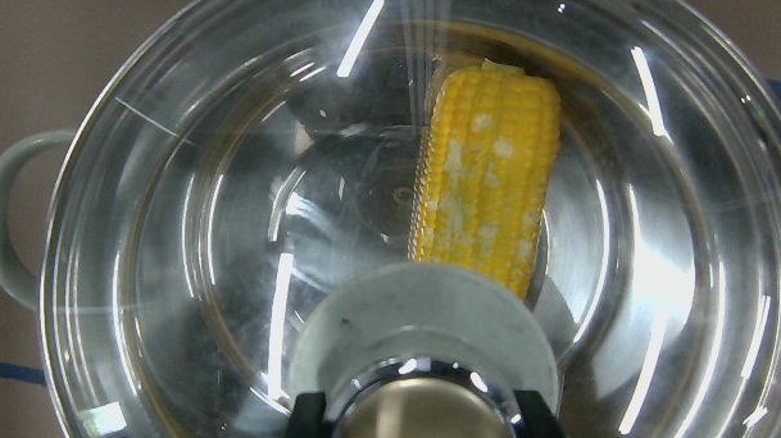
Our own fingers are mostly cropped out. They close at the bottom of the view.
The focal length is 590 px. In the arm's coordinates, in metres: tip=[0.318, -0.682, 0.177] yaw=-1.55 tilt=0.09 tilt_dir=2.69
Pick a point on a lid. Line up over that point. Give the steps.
Lid: at (237, 178)
Where the gripper would land: (418, 428)
Error right in the picture ≈ -0.077 m
Error up in the picture ≈ 0.055 m
Picture right, in the arm's axes = (cos(yaw), sin(yaw)) = (cos(-1.55), sin(-1.55)) = (0.021, -1.000)
Picture up, in the arm's axes = (-sin(yaw), cos(yaw)) = (1.000, 0.021)
Move = error right × picture right + error up × picture up = -0.077 × (0.021, -1.000) + 0.055 × (1.000, 0.021) = (0.053, 0.078) m
Target = tip + move = (0.318, -0.682) + (0.053, 0.078) = (0.371, -0.604) m
Length of the move = √(0.053² + 0.078²) = 0.094 m
Lined up before the move (within 0.02 m)? 0.094 ≥ 0.02, so no
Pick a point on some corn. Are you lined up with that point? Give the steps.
Corn: at (489, 153)
Where the gripper would land: (418, 428)
Error right in the picture ≈ 0.029 m
Error up in the picture ≈ 0.068 m
Picture right, in the arm's axes = (cos(yaw), sin(yaw)) = (cos(-1.55), sin(-1.55)) = (0.021, -1.000)
Picture up, in the arm's axes = (-sin(yaw), cos(yaw)) = (1.000, 0.021)
Move = error right × picture right + error up × picture up = 0.029 × (0.021, -1.000) + 0.068 × (1.000, 0.021) = (0.069, -0.028) m
Target = tip + move = (0.318, -0.682) + (0.069, -0.028) = (0.387, -0.710) m
Length of the move = √(0.069² + (-0.028)²) = 0.074 m
Lined up (within 0.02 m)? 0.074 ≥ 0.02, so no
